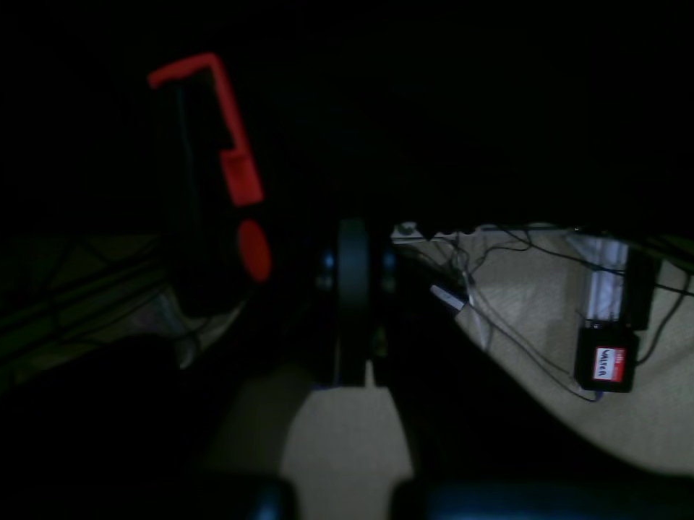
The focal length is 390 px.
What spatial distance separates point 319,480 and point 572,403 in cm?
65.2

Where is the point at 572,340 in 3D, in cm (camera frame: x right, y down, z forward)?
(48.6, 17.4, 83.8)

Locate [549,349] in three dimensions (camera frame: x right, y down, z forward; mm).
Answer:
(445, 196, 856)

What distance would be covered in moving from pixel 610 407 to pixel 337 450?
0.642m

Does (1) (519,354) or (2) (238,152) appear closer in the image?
(2) (238,152)

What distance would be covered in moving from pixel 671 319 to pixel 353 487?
2.713ft

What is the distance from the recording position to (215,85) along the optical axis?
136 mm

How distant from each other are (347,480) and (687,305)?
2.845 feet

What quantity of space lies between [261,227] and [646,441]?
1.093m

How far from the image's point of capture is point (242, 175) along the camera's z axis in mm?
143

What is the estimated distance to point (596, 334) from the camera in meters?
0.797

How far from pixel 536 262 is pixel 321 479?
0.761 m

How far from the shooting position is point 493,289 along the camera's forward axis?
85.0 centimetres

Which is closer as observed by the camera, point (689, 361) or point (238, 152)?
point (238, 152)

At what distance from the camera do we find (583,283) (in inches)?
31.61

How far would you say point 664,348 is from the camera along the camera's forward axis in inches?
31.86

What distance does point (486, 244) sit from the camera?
828 millimetres

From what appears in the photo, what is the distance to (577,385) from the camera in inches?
33.81

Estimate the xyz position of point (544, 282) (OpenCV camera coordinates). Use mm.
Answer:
(416, 46, 822)

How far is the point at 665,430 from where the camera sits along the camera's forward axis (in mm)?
851
